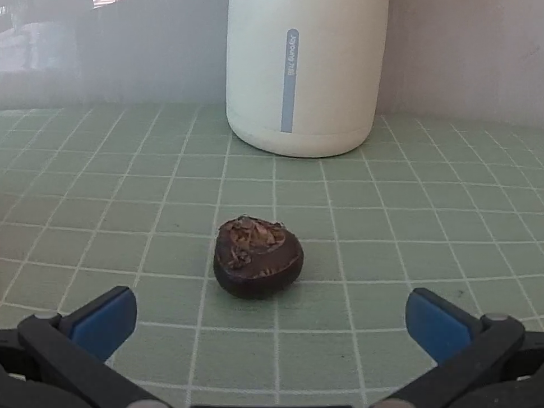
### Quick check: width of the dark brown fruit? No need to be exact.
Somewhere near 4 centimeters.

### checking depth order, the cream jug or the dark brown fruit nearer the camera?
I'd say the dark brown fruit.

